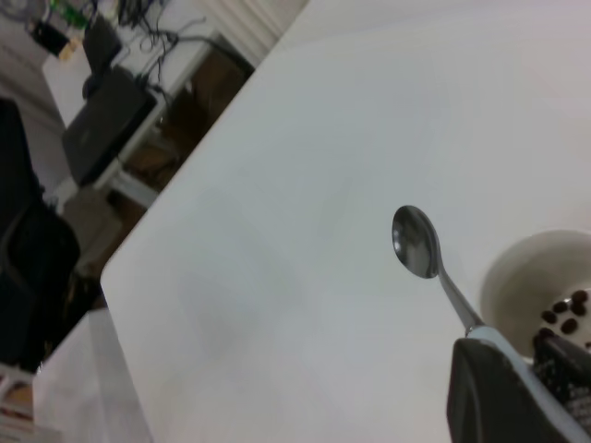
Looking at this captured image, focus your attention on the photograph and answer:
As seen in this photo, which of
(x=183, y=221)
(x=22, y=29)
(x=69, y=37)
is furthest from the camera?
(x=22, y=29)

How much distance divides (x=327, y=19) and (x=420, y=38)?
7.36 inches

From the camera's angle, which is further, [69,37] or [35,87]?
[35,87]

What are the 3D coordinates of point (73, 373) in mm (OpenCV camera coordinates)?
(-551, 373, 1439)

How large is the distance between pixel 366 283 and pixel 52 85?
1.788m

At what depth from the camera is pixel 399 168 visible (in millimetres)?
526

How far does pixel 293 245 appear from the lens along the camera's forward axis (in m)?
0.581

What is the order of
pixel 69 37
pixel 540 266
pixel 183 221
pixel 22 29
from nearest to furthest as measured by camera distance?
pixel 540 266, pixel 183 221, pixel 69 37, pixel 22 29

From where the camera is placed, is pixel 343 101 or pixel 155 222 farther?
pixel 155 222

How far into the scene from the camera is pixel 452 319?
41.9 centimetres

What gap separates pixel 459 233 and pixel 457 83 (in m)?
0.160

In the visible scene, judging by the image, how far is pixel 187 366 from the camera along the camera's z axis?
61.0 centimetres

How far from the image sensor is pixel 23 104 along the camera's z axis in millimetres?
2603

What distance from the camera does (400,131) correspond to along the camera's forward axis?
54.8 centimetres

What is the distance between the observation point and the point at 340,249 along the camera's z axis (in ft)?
1.744

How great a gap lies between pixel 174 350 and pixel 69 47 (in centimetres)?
169.7

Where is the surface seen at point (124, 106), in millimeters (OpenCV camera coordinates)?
(-373, -270, 1268)

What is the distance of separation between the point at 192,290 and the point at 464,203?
34.7cm

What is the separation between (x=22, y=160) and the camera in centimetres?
210.5

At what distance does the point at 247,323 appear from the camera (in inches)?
22.61

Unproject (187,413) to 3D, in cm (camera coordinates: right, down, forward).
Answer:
(-10.5, 19.1, 57.7)

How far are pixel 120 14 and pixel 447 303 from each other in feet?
5.307

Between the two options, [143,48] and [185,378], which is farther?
[143,48]
